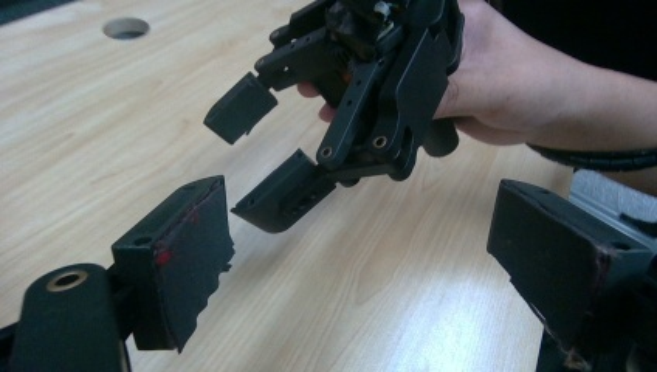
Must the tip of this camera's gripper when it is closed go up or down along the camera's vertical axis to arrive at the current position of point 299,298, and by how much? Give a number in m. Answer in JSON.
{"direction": "down", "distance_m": 0.071}

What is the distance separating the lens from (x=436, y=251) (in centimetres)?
27.5

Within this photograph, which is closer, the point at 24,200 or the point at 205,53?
the point at 24,200

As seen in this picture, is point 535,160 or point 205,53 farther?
point 205,53

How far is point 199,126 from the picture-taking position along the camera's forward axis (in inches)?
12.58

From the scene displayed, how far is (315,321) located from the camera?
22.8 cm

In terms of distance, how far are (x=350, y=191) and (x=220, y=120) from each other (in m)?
0.138

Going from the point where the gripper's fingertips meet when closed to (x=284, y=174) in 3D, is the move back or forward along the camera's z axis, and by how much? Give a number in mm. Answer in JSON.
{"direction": "forward", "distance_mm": 21}

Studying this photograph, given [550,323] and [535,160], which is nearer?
[550,323]

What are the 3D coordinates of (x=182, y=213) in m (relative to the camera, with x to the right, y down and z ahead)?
(-0.034, 0.006, 0.077)

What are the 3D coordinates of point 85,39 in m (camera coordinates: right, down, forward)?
(-0.270, -0.164, 0.372)

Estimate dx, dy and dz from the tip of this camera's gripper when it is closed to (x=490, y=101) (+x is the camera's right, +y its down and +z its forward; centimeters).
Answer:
(7.2, -5.0, 5.5)

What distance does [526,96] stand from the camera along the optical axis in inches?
6.74

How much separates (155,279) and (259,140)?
0.264m

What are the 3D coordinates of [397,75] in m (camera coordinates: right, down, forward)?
(0.026, -0.042, 0.128)

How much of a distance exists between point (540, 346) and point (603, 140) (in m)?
0.149

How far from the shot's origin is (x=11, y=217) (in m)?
0.240

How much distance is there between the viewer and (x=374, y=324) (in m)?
0.233

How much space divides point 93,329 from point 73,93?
35.9 cm

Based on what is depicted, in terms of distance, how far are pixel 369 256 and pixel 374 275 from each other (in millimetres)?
15

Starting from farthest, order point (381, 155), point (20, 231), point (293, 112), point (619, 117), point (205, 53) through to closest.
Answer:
point (205, 53), point (293, 112), point (20, 231), point (619, 117), point (381, 155)

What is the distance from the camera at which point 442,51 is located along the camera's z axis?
0.465ft

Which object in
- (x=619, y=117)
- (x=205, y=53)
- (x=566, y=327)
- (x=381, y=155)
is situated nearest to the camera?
(x=566, y=327)

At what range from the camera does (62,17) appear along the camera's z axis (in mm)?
390

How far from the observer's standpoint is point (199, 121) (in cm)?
32.3

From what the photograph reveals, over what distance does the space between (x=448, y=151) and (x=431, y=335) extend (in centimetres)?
12.8

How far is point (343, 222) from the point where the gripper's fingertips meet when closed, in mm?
167
